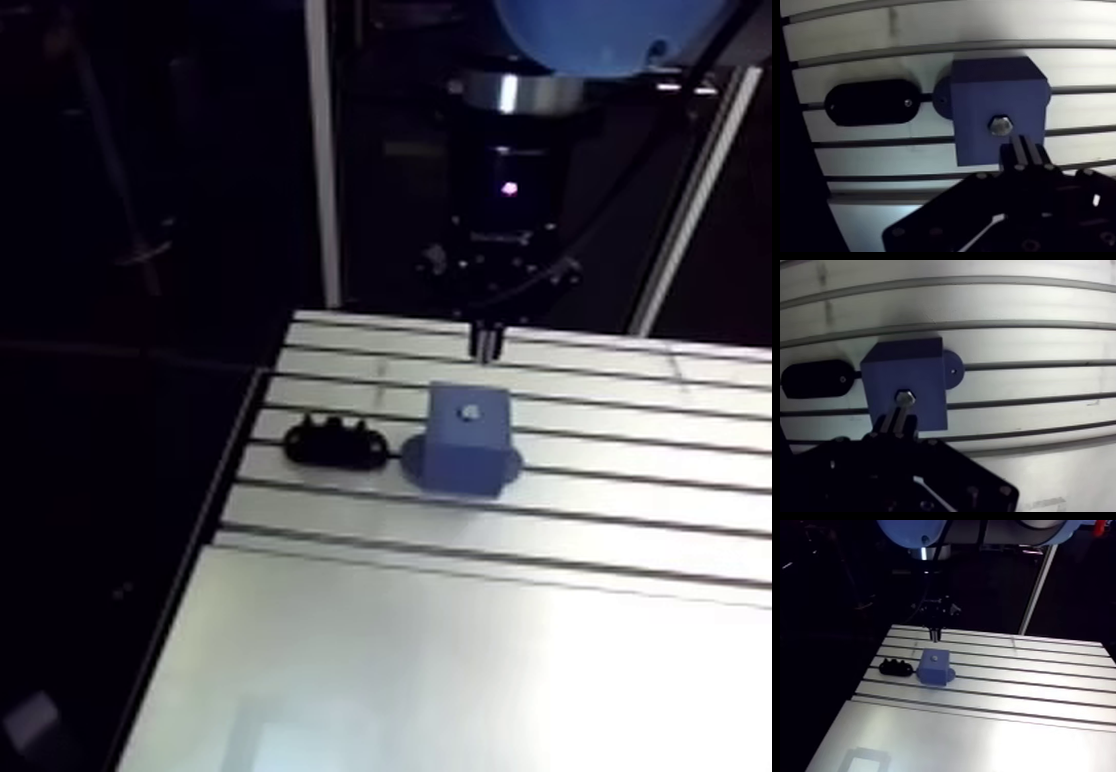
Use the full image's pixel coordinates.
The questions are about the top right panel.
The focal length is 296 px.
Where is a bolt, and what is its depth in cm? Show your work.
Location: (1000, 124)
Endpoints: (988, 125), (1013, 125)
Apparent size = 1013 − 988 = 25 px
Actual size ≈ 2.0 cm
Distance = focal length × actual size ÷ apparent size = 296 × 2.0 ÷ 25 = 23.7 cm
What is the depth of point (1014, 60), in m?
0.27
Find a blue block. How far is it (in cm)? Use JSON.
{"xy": [994, 102], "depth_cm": 22.5}
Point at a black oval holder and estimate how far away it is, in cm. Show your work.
Location: (871, 102)
Endpoints: (875, 80), (877, 124)
Apparent size = √((877 − 875)² + (124 − 80)²) = 44 px
Actual size ≈ 4.4 cm
Distance = focal length × actual size ÷ apparent size = 296 × 4.4 ÷ 44 = 29.6 cm
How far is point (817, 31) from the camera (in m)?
0.26
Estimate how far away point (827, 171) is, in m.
0.34
